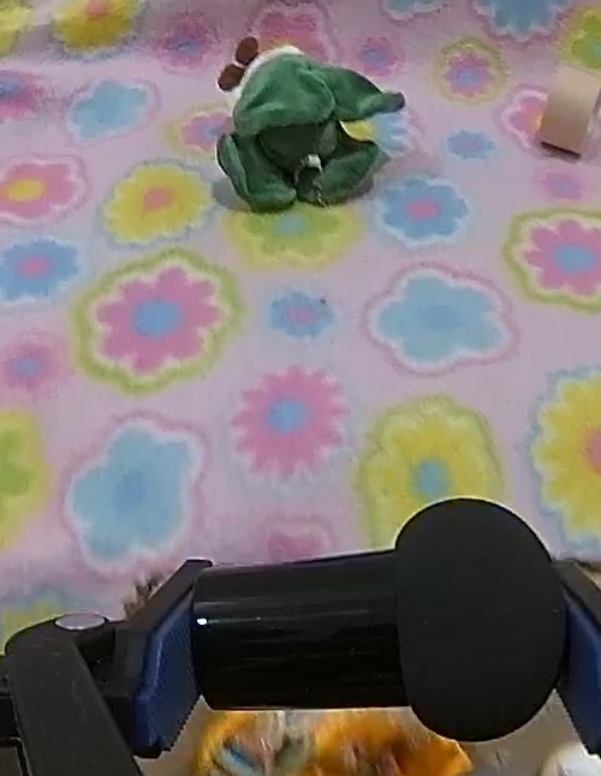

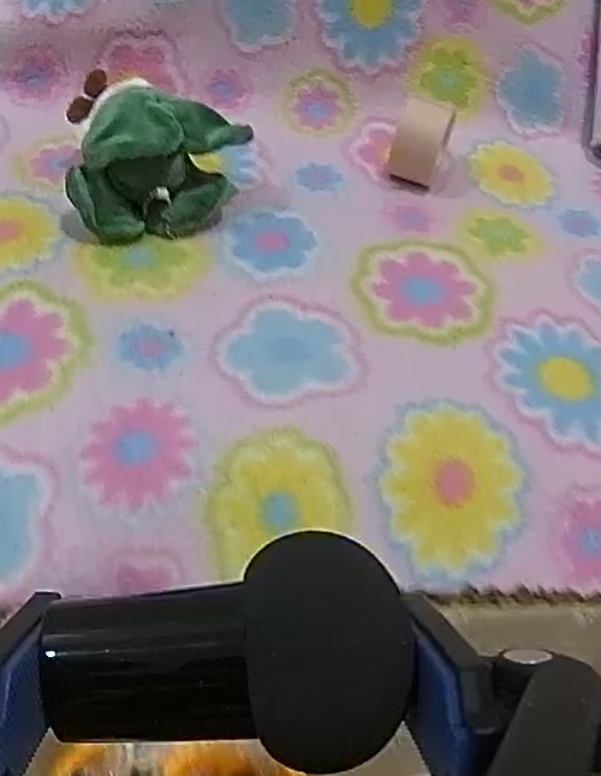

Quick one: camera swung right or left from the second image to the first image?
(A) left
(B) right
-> A
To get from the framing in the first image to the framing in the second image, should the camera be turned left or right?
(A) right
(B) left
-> A
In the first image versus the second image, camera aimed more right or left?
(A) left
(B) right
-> A
